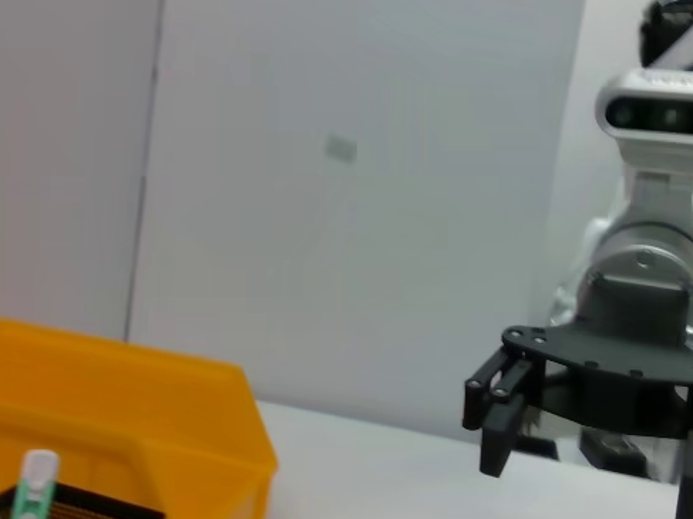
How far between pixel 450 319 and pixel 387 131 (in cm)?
19.0

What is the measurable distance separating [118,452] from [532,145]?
0.502 metres

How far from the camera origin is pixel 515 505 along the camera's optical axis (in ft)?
2.299

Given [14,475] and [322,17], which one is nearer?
[14,475]

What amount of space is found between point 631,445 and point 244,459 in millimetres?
1791

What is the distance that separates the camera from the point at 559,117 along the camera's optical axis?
2.603ft

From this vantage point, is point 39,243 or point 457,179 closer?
point 39,243

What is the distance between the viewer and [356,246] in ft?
2.760

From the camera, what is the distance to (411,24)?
0.803 meters

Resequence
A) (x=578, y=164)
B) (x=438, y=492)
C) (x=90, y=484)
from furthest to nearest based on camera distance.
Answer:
(x=578, y=164), (x=438, y=492), (x=90, y=484)

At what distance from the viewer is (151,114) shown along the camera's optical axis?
2.830ft

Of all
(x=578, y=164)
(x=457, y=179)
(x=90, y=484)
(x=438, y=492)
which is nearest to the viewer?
(x=90, y=484)

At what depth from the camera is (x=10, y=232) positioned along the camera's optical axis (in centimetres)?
68.5

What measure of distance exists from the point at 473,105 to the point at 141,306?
1.273 feet

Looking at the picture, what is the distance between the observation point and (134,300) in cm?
88.9

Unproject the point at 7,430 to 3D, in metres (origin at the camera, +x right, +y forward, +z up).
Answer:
(-0.177, 0.458, -0.089)

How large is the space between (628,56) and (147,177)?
6.029ft

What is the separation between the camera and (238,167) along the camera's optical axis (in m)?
0.852

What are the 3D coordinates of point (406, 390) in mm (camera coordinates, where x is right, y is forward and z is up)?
(59, 852, -129)

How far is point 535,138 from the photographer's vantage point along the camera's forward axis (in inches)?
31.46

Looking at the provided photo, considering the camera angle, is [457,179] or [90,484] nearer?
[90,484]

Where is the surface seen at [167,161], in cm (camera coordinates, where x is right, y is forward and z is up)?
(-17.9, 86.5, 9.8)

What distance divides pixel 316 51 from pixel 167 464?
0.425m
